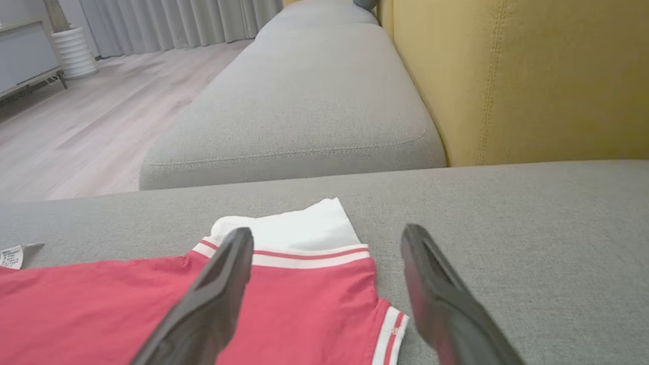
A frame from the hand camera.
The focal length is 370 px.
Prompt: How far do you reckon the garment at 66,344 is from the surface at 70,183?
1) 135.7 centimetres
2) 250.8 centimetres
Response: 1

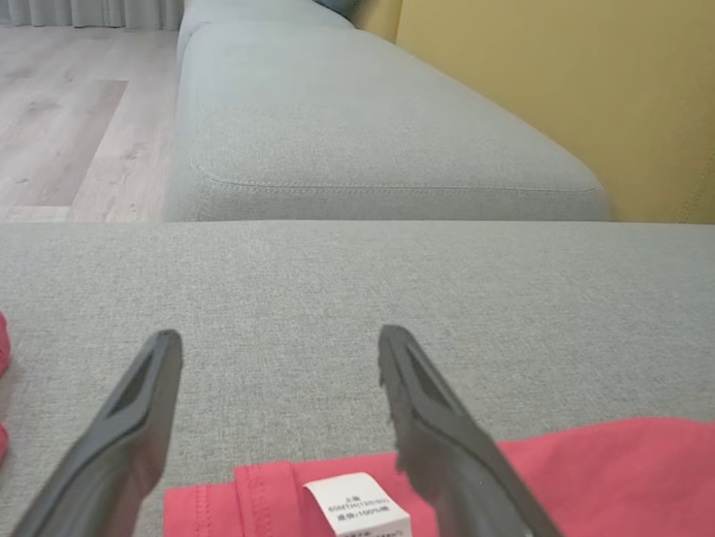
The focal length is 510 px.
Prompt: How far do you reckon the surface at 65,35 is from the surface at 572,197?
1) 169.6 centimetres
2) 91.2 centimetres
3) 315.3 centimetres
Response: 3

